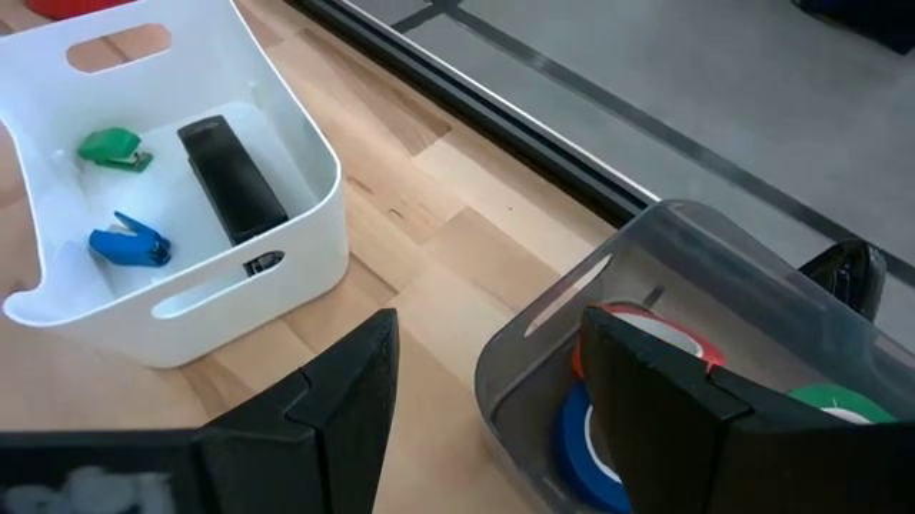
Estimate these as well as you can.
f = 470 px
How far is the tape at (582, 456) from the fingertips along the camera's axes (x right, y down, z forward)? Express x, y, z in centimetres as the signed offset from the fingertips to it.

4.6, 6.9, 9.3

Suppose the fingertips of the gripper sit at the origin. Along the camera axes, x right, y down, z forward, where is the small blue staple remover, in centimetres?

-18.9, -2.4, 14.6

